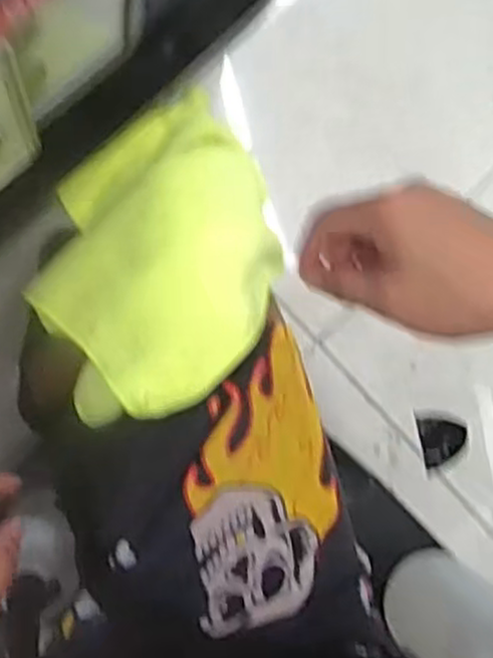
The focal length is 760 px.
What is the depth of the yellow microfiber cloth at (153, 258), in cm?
54.6
